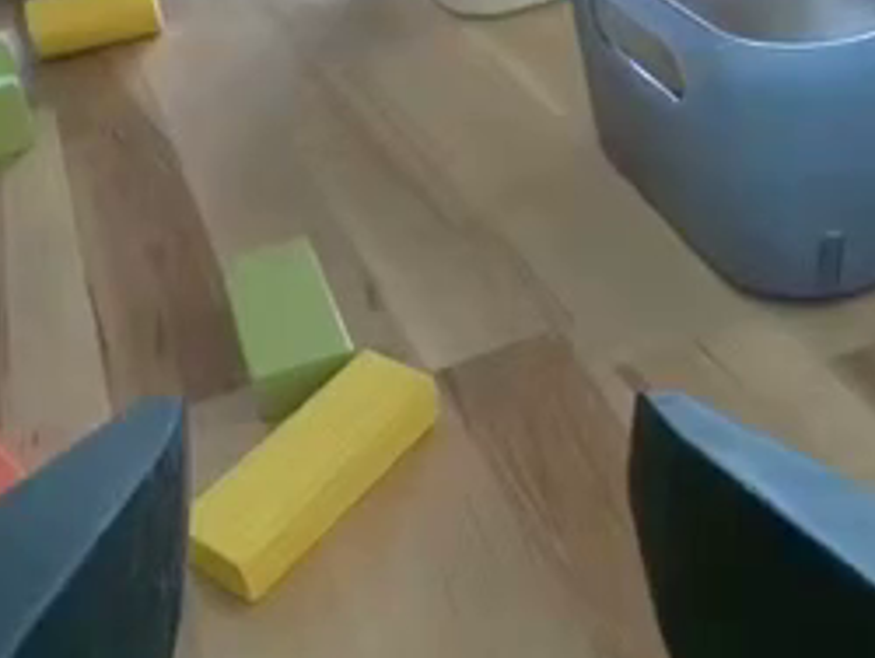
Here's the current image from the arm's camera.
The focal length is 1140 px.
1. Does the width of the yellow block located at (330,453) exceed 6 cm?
no
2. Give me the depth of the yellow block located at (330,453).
roughly 28.0 cm
